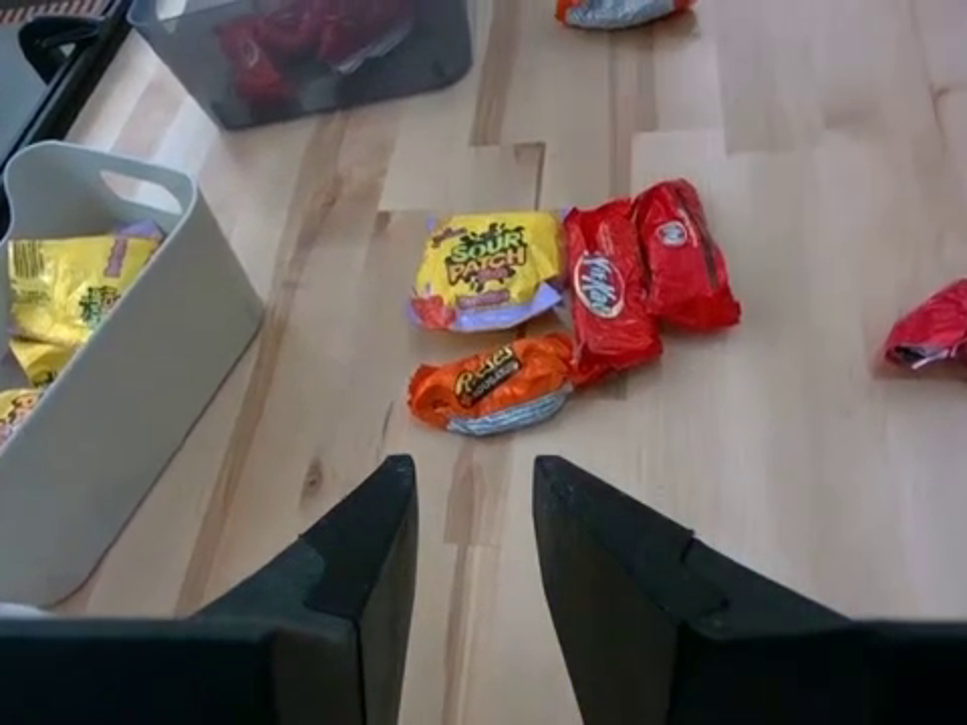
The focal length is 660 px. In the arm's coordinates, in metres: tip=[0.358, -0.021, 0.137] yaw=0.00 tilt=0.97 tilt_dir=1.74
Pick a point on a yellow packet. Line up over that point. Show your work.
Yellow packet: at (494, 260)
Spot straight below the gripper: (546, 652)
Offset right in the picture: about -0.004 m
Offset up in the picture: about 0.165 m
Picture right, in the arm's axes = (cos(yaw), sin(yaw)) = (cos(0.00), sin(0.00)) = (1.000, 0.000)
Picture up, in the arm's axes = (-sin(yaw), cos(yaw)) = (0.000, 1.000)
Move = offset right * picture right + offset up * picture up = -0.004 * (1.000, 0.000) + 0.165 * (0.000, 1.000) = (-0.004, 0.165) m
Target = tip + move = (0.358, -0.021) + (-0.004, 0.165) = (0.354, 0.144) m
Distance to move = sqrt((-0.004)^2 + 0.165^2) = 0.165 m
Lined up before the move (within 0.02 m)? 0.165 >= 0.02, so no
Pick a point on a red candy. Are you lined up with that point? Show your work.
Red candy: at (696, 305)
Spot straight below the gripper: (546, 652)
Offset right in the picture: about 0.074 m
Offset up in the picture: about 0.121 m
Picture right, in the arm's axes = (cos(yaw), sin(yaw)) = (cos(0.00), sin(0.00)) = (1.000, 0.000)
Picture up, in the arm's axes = (-sin(yaw), cos(yaw)) = (0.000, 1.000)
Move = offset right * picture right + offset up * picture up = 0.074 * (1.000, 0.000) + 0.121 * (0.000, 1.000) = (0.074, 0.121) m
Target = tip + move = (0.358, -0.021) + (0.074, 0.121) = (0.432, 0.100) m
Distance to move = sqrt(0.074^2 + 0.121^2) = 0.142 m
Lined up (within 0.02 m)? 0.142 >= 0.02, so no
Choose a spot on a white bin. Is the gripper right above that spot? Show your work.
White bin: at (15, 546)
Spot straight below the gripper: (546, 652)
Offset right in the picture: about -0.191 m
Offset up in the picture: about 0.037 m
Picture right, in the arm's axes = (cos(yaw), sin(yaw)) = (cos(0.00), sin(0.00)) = (1.000, 0.000)
Picture up, in the arm's axes = (-sin(yaw), cos(yaw)) = (0.000, 1.000)
Move = offset right * picture right + offset up * picture up = -0.191 * (1.000, 0.000) + 0.037 * (0.000, 1.000) = (-0.191, 0.037) m
Target = tip + move = (0.358, -0.021) + (-0.191, 0.037) = (0.167, 0.016) m
Distance to move = sqrt((-0.191)^2 + 0.037^2) = 0.195 m
Lined up (within 0.02 m)? 0.195 >= 0.02, so no
